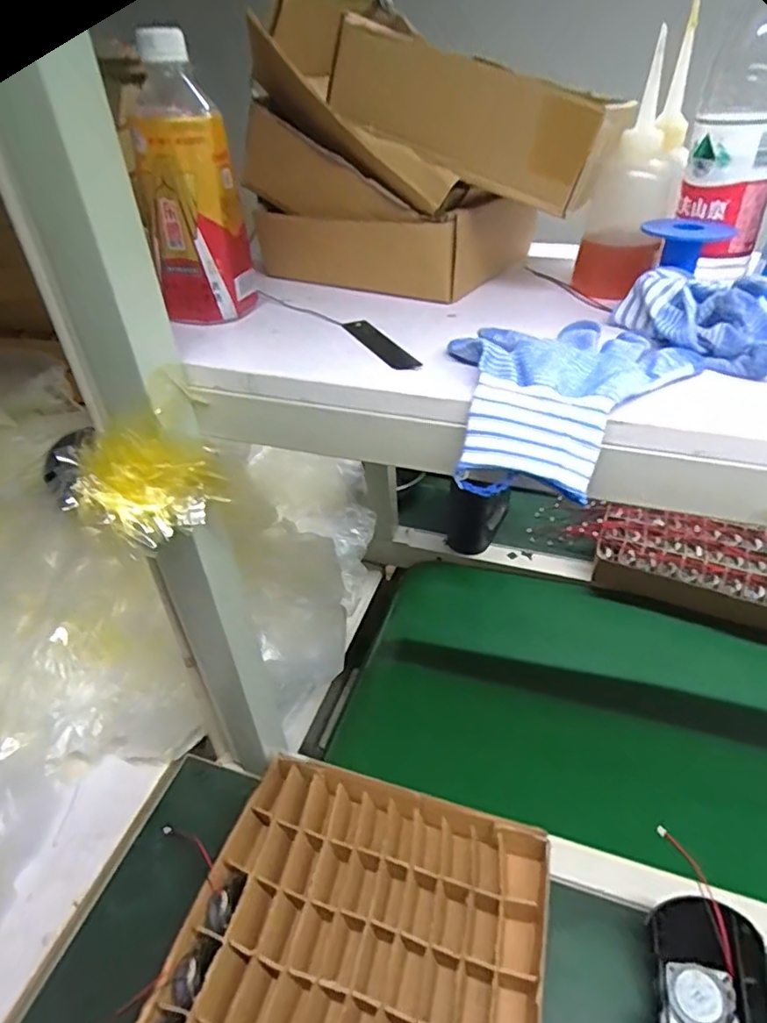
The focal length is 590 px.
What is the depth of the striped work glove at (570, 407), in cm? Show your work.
Edge pixels: (449, 356), (687, 357)
Real span ≈ 15.2 cm
Span in the image = √((687 - 449)² + (357 - 356)²) = 238 px
Depth = focal length × real span / span in the image = 590 × 15.2 / 238 = 37.7 cm
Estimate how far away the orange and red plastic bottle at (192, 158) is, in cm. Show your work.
Edge pixels: (153, 26), (217, 323)
Real span ≈ 21.9 cm
Span in the image = √((217 - 153)² + (323 - 26)²) = 304 px
Depth = focal length × real span / span in the image = 590 × 21.9 / 304 = 42.5 cm
